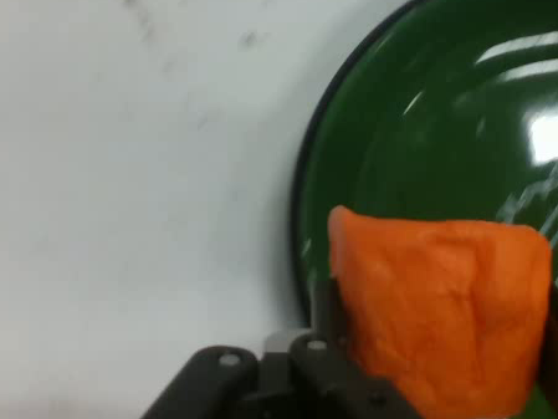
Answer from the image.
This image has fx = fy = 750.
Is distance camera to the surface at (73,73) smaller than 70 cm? Yes or no?
Yes
Is distance camera to the orange block near (444,312) smaller than 6 cm? Yes or no?
No
Is distance camera to the surface at (194,61) smaller than 10 cm? Yes or no?
No
Is distance camera to the surface at (346,61) smaller than 10 cm? Yes or no?
No
Is distance camera to the green plate near (431,121) smaller than 70 cm? Yes or no?
Yes
